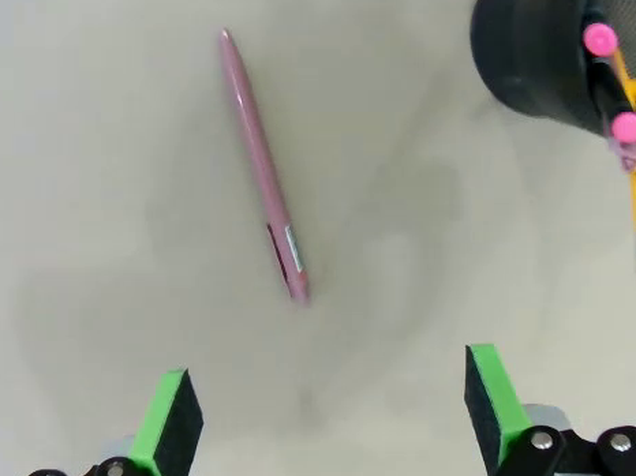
the reddish-brown pen at (261,167) distance to camera = 236 millimetres.
closest to lens, the spot at pixel (276,44) or the spot at pixel (612,299) = The spot at pixel (276,44).
range the reddish-brown pen at (261,167) to the spot at pixel (575,172) = 173 millimetres.
deeper of the spot at pixel (358,400) and the spot at pixel (175,3) = The spot at pixel (358,400).
camera depth of the spot at pixel (477,248) = 264 millimetres.
